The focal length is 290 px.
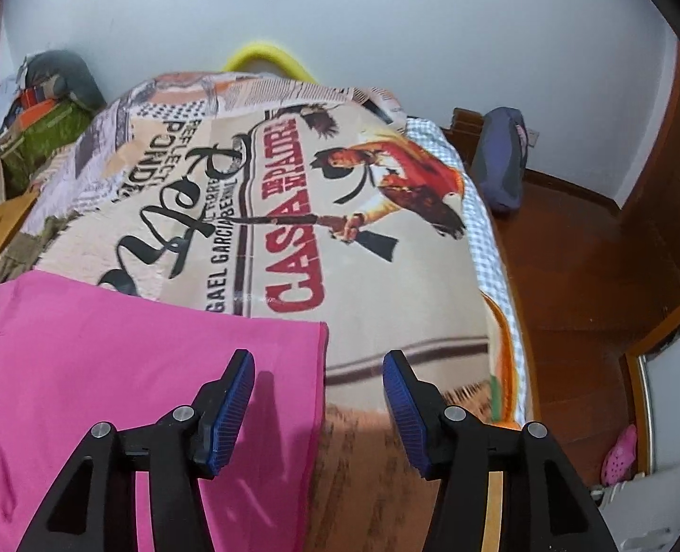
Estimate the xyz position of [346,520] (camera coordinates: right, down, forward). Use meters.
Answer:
(0.006, 0.112, 0.099)

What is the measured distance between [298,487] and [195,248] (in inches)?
6.92

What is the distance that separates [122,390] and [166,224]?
0.14m

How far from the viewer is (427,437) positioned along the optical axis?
7.0cm

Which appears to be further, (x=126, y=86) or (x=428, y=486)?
(x=126, y=86)

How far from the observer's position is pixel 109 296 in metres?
0.16

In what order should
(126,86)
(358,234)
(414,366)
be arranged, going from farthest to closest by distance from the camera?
1. (126,86)
2. (358,234)
3. (414,366)

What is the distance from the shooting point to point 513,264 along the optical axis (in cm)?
93.1

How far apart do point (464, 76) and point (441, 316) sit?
124.4 centimetres

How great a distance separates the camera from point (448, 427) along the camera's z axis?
0.231 ft

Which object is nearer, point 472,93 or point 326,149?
point 326,149

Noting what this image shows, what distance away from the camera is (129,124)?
329 mm

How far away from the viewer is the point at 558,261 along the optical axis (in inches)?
37.96

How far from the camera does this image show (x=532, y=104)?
37.54 inches

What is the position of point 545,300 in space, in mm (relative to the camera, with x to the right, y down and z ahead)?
(736, 79, 850)

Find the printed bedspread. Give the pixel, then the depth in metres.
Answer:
(373, 266), 0.188 metres

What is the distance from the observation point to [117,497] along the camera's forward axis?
0.130 ft

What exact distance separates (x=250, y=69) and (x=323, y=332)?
4.089 feet
